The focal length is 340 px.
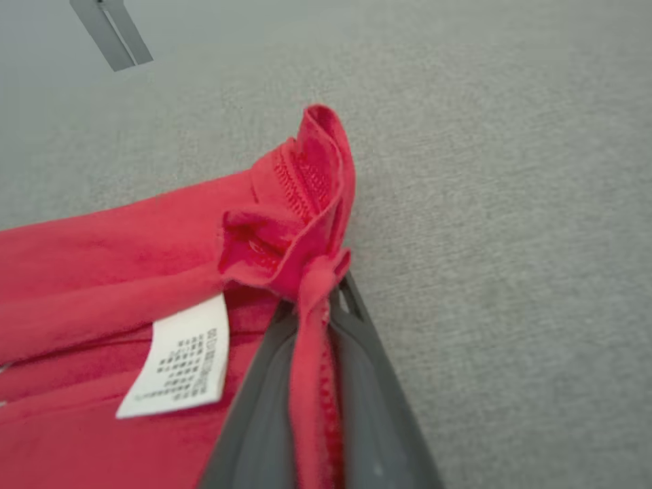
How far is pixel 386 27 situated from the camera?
24.3 centimetres

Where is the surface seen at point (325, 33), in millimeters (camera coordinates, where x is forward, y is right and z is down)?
(255, 0, -162)

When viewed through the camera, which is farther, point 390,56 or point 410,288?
point 390,56

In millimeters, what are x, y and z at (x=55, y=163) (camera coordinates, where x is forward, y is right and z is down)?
(197, -169, -51)

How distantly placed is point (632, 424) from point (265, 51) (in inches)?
11.09

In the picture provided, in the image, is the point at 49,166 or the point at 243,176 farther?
the point at 49,166

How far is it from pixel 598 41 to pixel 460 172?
146 mm

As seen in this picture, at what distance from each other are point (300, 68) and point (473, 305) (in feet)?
0.617

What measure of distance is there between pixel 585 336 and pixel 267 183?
123 mm

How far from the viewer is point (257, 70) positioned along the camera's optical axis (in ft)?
0.760

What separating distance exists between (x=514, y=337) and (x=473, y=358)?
1.5 centimetres

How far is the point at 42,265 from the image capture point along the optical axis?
141 mm

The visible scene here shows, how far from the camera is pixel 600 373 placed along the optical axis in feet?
0.318

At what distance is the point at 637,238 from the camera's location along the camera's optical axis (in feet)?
0.391

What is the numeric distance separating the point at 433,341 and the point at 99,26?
2.325 ft

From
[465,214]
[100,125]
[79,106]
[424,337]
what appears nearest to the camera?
[424,337]

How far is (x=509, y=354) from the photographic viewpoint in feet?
0.338

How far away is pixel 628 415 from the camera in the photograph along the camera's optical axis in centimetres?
9.1

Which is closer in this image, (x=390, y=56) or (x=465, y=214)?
(x=465, y=214)

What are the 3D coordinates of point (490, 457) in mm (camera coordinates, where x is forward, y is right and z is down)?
(90, 43, 56)

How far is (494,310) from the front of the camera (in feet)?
0.363

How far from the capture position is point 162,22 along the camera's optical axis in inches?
21.24

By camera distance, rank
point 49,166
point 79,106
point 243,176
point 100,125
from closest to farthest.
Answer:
point 243,176 < point 49,166 < point 100,125 < point 79,106
